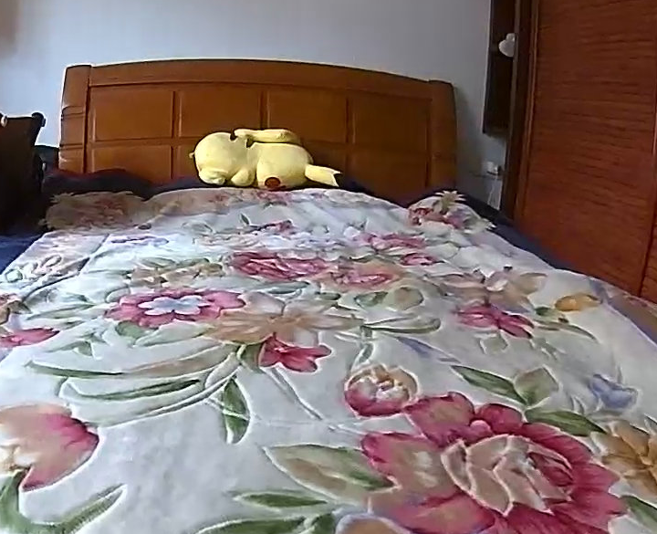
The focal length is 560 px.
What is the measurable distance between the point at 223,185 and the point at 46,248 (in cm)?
70.0

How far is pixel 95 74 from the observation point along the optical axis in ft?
5.93

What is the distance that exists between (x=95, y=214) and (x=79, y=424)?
1.14 metres

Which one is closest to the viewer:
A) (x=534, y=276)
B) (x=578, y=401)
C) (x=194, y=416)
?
(x=194, y=416)

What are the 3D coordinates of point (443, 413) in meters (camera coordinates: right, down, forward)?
(0.123, 0.148, 0.566)

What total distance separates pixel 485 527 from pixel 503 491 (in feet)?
0.18

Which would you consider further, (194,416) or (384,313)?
(384,313)

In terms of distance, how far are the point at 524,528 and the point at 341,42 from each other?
1903 mm

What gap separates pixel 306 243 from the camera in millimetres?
1337

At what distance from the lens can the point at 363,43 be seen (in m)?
1.99

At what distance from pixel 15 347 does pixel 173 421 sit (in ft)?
0.95

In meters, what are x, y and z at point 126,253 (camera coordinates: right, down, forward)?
(-0.417, -0.040, 1.127)

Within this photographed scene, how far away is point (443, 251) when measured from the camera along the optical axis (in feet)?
4.30

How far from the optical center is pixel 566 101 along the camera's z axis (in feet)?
5.02

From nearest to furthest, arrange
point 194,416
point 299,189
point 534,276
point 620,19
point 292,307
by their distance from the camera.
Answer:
point 194,416 → point 292,307 → point 534,276 → point 620,19 → point 299,189

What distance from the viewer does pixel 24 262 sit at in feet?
3.32

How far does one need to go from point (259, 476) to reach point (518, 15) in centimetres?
177.9

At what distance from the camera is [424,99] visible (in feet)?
6.66

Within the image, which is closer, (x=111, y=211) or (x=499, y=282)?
(x=499, y=282)

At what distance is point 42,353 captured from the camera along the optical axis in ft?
2.04

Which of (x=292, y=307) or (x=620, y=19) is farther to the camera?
(x=620, y=19)

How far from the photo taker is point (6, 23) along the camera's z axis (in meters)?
1.70

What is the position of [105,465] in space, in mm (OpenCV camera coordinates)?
(-182, 157, 411)
